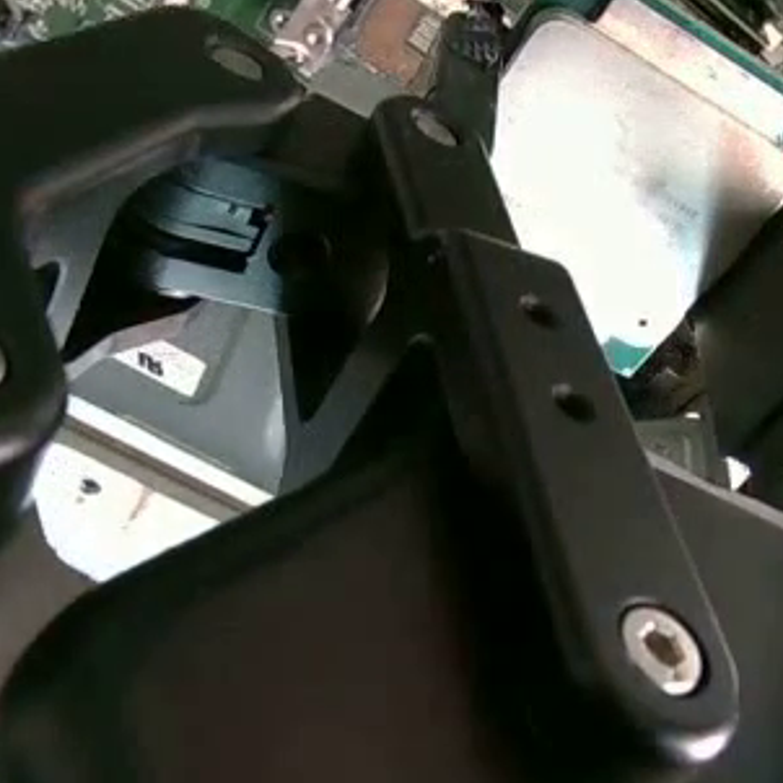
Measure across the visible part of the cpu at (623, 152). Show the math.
Physical span ≈ 4.4 cm
Edges: (513, 53), (735, 253)
Span in pixels = √((735 - 513)² + (253 - 53)²) = 299 px
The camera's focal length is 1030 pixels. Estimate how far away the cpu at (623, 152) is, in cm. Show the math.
Depth = focal length × physical span / span in pixels = 1030 × 4.4 / 299 = 15.2 cm
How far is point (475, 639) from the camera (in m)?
0.073
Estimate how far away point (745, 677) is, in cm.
8.1
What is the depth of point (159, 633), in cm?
6.2
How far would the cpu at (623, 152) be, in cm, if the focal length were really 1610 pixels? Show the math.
Depth = focal length × physical span / span in pixels = 1610 × 4.4 / 299 = 23.7 cm
